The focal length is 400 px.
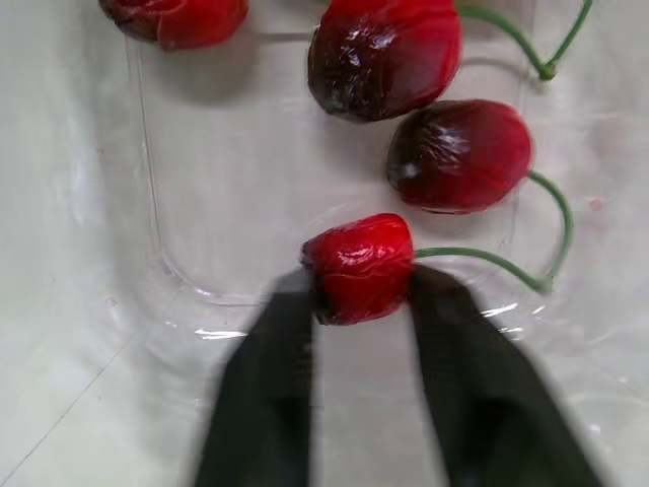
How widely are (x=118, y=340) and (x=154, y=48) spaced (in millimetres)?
88

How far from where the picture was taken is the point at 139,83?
10.9 centimetres

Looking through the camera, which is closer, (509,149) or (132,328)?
(509,149)

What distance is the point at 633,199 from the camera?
4.44 inches

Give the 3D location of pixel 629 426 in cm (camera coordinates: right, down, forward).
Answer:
(9.8, 5.9, 12.7)

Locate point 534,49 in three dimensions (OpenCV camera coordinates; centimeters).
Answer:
(5.5, -5.1, 10.3)

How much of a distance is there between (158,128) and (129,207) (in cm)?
2.5

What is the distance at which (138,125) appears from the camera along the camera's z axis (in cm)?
11.2

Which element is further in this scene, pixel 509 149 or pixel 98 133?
pixel 98 133

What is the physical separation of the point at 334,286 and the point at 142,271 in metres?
0.064

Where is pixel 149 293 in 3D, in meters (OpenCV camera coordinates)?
(-0.053, 0.015, 0.122)

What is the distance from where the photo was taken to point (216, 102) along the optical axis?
0.110 meters

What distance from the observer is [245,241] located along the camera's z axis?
119mm

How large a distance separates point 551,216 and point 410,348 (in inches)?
2.18

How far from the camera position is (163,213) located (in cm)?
11.7

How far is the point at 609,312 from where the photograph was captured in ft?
0.391

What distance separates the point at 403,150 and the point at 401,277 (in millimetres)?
31

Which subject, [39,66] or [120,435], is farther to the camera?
[120,435]

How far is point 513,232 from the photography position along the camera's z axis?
0.114 metres

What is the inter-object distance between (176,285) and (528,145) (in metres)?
0.104

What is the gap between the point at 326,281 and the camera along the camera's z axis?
93mm
